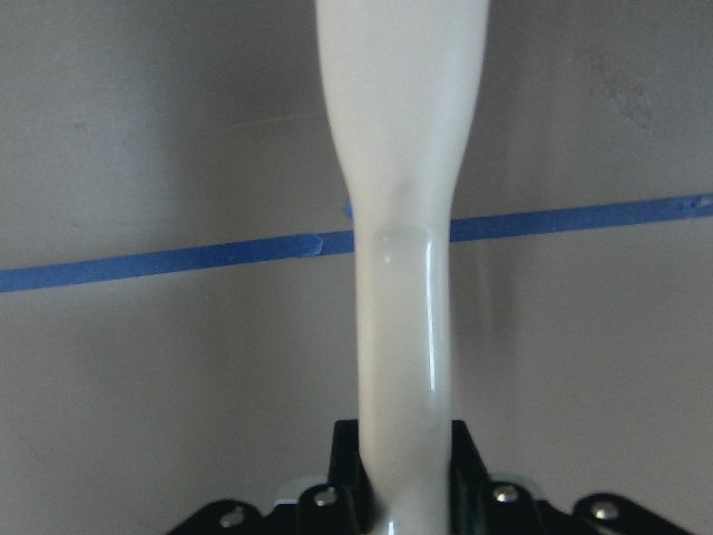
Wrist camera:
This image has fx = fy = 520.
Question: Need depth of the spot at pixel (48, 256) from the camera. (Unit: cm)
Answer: 22 cm

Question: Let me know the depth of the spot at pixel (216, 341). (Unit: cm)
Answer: 23 cm

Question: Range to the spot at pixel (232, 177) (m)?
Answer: 0.21 m

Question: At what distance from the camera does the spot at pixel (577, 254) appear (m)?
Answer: 0.22 m

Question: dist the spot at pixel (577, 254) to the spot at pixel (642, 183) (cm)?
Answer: 4 cm

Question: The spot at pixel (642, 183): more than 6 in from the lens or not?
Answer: yes

